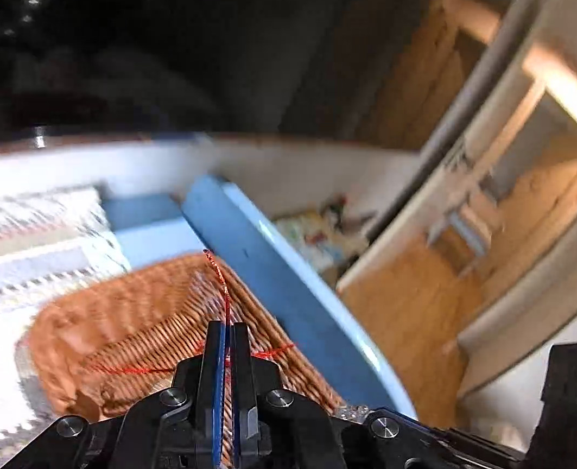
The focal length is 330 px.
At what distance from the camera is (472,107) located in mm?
1236

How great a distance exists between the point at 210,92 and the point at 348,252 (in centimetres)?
70.5

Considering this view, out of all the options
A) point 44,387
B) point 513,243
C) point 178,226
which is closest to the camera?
point 44,387

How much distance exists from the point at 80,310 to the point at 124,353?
0.064 m

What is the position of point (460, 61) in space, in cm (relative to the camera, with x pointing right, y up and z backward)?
(35.2, 33.3, -53.1)

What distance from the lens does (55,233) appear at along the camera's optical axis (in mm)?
301

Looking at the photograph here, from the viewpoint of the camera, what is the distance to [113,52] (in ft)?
0.501

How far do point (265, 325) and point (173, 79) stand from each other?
223 millimetres

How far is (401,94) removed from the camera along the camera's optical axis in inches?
18.32

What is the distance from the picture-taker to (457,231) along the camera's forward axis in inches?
112.08

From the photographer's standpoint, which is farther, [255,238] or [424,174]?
[424,174]

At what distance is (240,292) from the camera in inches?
12.27

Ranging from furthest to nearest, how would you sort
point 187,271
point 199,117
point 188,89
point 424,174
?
point 424,174 > point 187,271 > point 199,117 > point 188,89

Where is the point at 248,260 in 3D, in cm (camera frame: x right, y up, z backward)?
(-4.7, -3.1, -38.8)

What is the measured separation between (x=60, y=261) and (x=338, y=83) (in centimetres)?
35.0

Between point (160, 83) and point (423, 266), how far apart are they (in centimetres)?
278.6

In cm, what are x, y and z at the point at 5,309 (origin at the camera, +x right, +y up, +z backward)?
(-25.4, -6.9, -21.7)

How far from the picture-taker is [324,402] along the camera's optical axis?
277 mm

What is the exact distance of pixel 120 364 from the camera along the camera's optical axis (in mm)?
245

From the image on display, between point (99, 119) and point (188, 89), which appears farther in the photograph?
point (188, 89)

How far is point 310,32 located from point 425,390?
6.077 ft

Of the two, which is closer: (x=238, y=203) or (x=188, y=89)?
(x=188, y=89)

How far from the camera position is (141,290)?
265 mm
